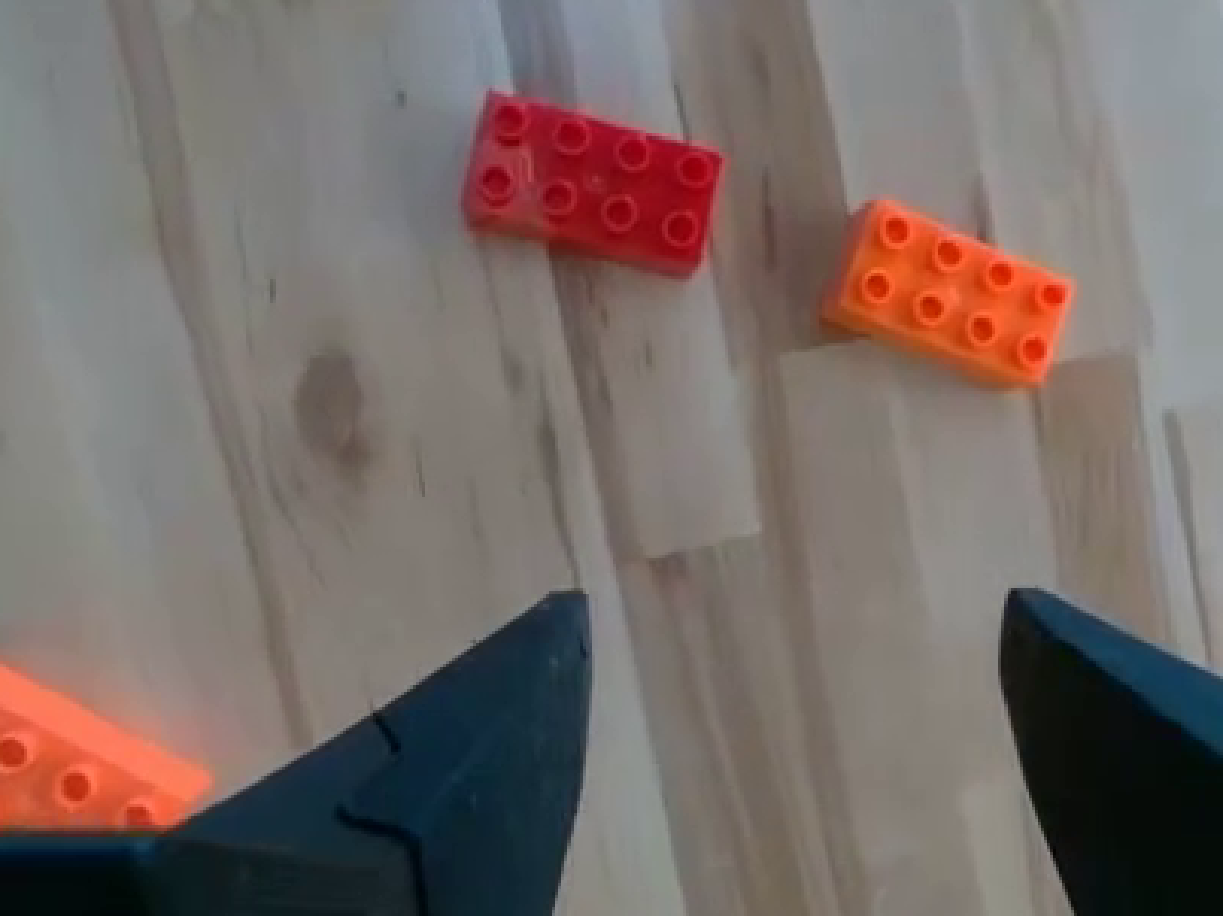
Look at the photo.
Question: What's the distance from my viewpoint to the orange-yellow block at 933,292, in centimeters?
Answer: About 26.7 centimeters.

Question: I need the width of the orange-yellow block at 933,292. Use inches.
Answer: About 1.4 inches.

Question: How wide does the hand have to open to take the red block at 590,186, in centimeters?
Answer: About 3.3 centimeters.

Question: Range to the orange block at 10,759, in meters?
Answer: About 0.229 meters.

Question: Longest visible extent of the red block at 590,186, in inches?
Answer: About 2.5 inches.

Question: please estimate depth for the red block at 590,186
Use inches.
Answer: About 10.1 inches.

